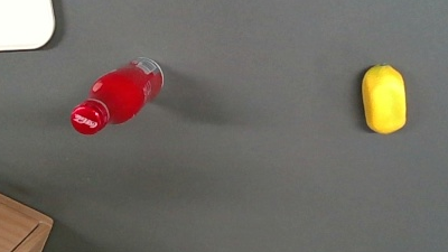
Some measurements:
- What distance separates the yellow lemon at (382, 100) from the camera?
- 48.0 centimetres
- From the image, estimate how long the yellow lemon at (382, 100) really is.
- 7.8 centimetres
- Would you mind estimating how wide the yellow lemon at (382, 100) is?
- 4.7 centimetres
